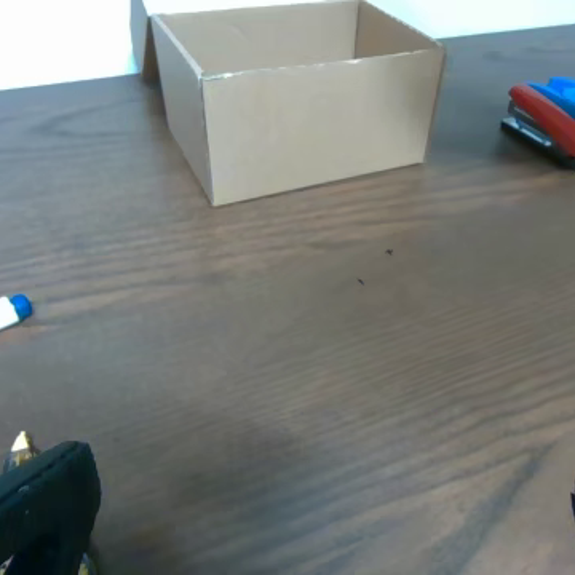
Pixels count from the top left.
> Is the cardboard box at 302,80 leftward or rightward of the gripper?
left
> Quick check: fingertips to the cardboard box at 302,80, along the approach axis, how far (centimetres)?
30.4 cm
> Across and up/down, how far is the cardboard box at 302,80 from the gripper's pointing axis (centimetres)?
left 2.0 cm and up 4.4 cm
